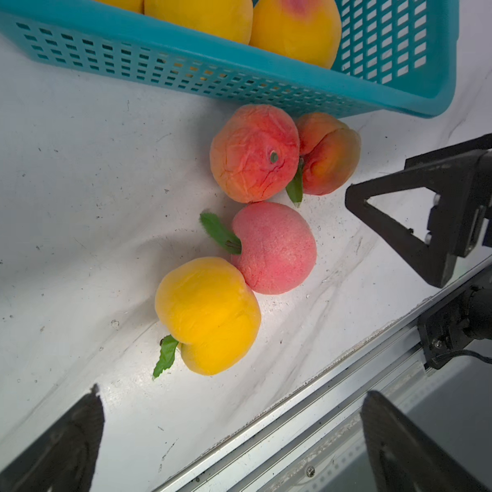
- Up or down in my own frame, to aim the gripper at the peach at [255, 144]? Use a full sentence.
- In the gripper's own frame, pointing straight at the peach at [255, 144] requires the gripper to move up.
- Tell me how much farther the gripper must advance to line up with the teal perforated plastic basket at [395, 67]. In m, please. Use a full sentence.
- Along where the gripper points, the separation between its tips and the teal perforated plastic basket at [395, 67] is 0.22 meters.
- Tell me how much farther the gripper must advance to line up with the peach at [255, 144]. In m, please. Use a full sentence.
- Along where the gripper points, the separation between its tips and the peach at [255, 144] is 0.14 meters.
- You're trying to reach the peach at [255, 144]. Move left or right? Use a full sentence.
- Relative to the end effector, the peach at [255, 144] falls on the right.
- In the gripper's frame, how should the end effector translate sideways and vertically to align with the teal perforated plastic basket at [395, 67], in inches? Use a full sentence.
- The in-plane displacement from the gripper axis to the teal perforated plastic basket at [395, 67] amounts to 6 inches right and 4 inches up.
